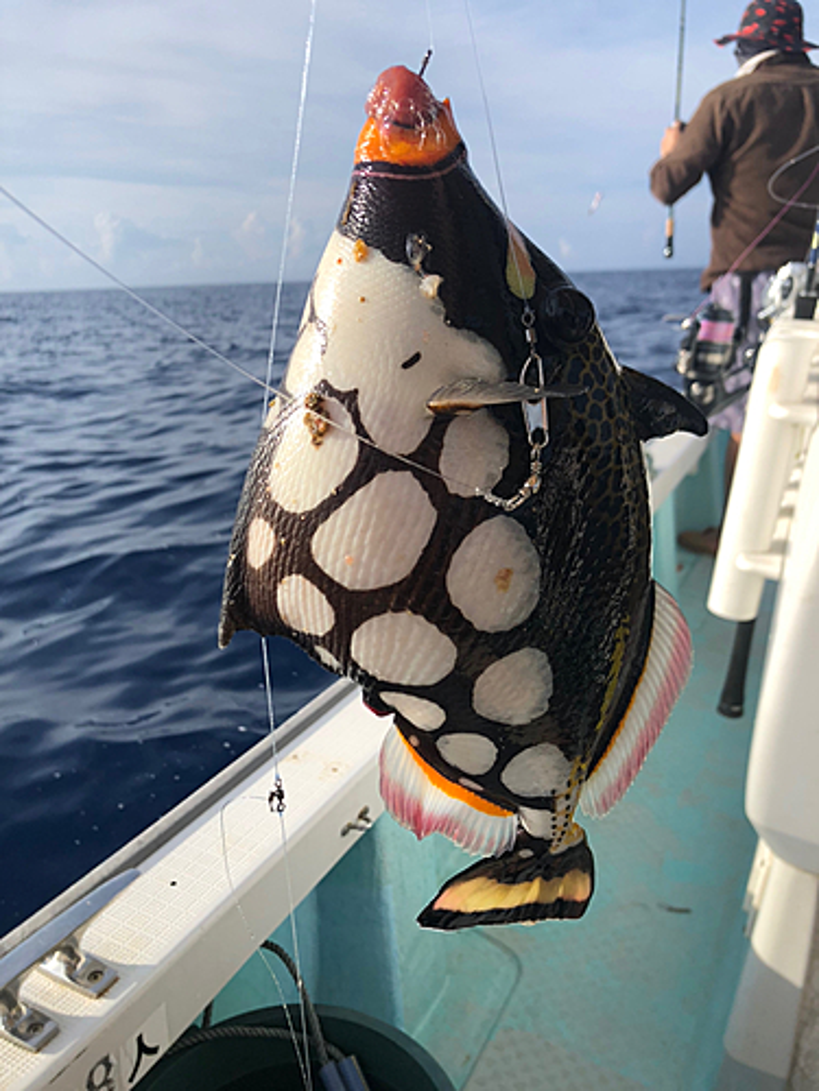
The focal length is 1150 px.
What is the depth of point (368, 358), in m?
0.440
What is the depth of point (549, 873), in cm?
54.5
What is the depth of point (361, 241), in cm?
44.2
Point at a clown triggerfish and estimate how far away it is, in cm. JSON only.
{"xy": [464, 520], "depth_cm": 44.6}
